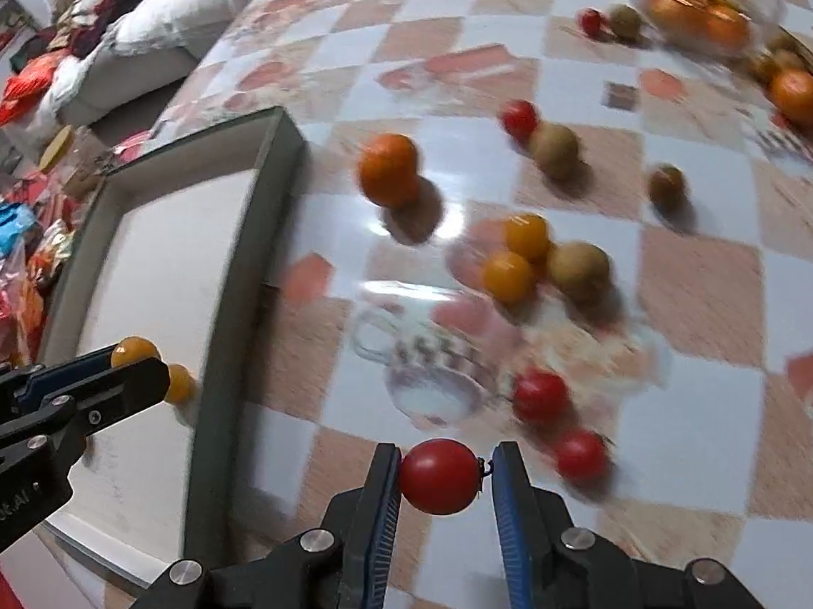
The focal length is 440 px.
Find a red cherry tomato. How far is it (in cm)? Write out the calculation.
Position in the image: (441, 472)
Edge pixels: (440, 438), (440, 515)
Apparent span = 515 - 438 = 77 px
True span ~ 2.1 cm
Depth = focal length * true span / apparent span = 440 * 2.1 / 77 = 12.0 cm
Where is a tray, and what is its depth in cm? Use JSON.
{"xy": [178, 231], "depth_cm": 27.0}
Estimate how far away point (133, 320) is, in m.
0.25
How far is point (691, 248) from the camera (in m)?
0.18
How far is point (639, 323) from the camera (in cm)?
18.0
